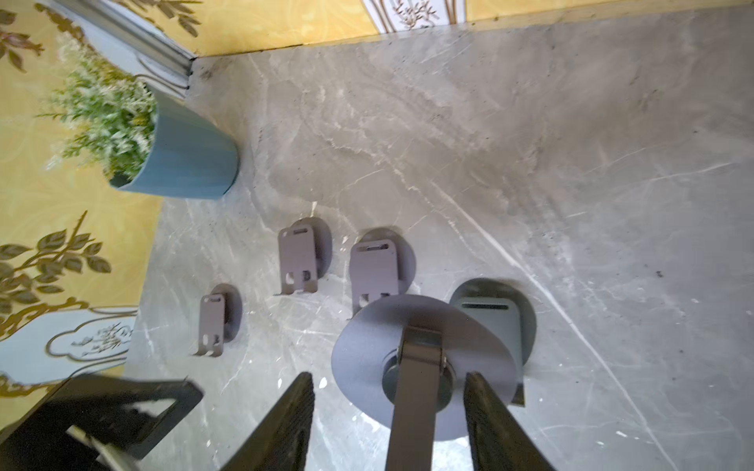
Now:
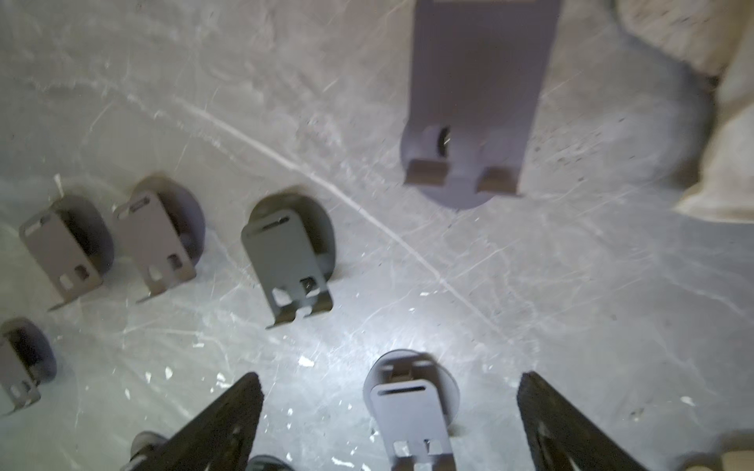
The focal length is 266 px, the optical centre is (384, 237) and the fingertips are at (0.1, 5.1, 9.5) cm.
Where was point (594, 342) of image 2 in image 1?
out of view
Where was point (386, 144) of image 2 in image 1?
[619, 278]
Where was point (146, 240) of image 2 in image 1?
[370, 274]
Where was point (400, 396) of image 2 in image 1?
out of view
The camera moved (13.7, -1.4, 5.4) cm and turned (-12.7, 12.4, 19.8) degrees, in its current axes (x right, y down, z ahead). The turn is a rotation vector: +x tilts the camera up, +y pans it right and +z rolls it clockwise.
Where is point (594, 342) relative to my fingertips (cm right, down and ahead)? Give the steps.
Match in image 1: out of view, so can't triangulate
Estimated depth: about 20.4 cm
Right of the camera: about 16.1 cm
Down from the camera: about 7.6 cm
Offset = (right, down, depth) - fingertips = (16.1, 7.6, 20.4) - (0.1, 5.1, 9.5) = (16.0, 2.5, 10.9) cm
Between the fingers? no
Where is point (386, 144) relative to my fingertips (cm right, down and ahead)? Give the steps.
Match in image 1: (619, 278)
Lens distortion: small
With the camera's turn undone = (619, 278) rotated by (12.7, -12.4, -19.8) degrees = (527, 155)
Shift in x = 527 - 386 = 141 px
Pixels from centre = 527 - 384 = 143 px
Depth = (focal length * move right - pixels from centre * move ahead) / shift = (266 * 13.7 - 143 * 5.4) / 141 = (3644.2 - 772.2) / 141 = 2872 / 141 = 20.4 cm
Right of the camera: about 0.1 cm
Down from the camera: about -6.6 cm
Offset = (right, down, depth) - fingertips = (0.1, -6.6, 20.4) - (0.1, 5.1, 9.5) = (0.0, -11.7, 10.9) cm
Between the fingers? no
